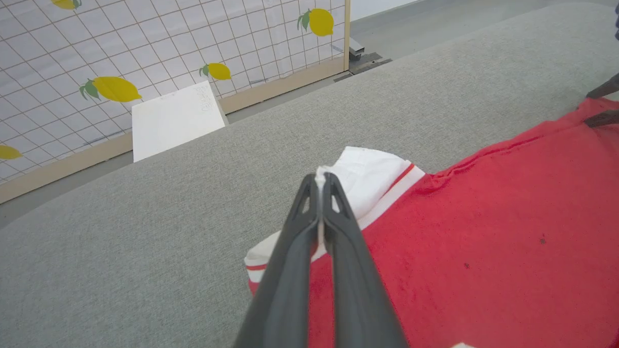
The surface at <320, 107> and the white board at <174, 116>: how much farther off is the second one?
[A] 341 mm [B] 159 mm
A
What's the camera's distance to the surface at <60, 188>?
[A] 1534 mm [B] 721 mm
B
Of the surface at <270, 229> and the surface at <43, 52>, which one is farther from the camera?
[A] the surface at <270, 229> [B] the surface at <43, 52>
B
What is the depth value of the lemon-print grid panel at <139, 40>?
[A] 324 mm [B] 555 mm [C] 949 mm [D] 190 mm
B
The surface at <36, 74> is less than 300 mm from camera, true?
[A] No [B] Yes
A
Let me know the depth of the surface at <95, 22>.
[A] 492 mm [B] 758 mm [C] 319 mm [D] 207 mm
A
Work out how far the surface at <463, 224> is from the camera's viewpoint.
[A] 411 mm [B] 190 mm
B
